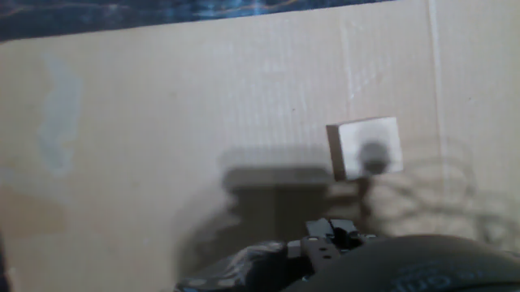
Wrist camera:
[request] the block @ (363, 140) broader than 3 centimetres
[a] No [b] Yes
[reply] [b] Yes
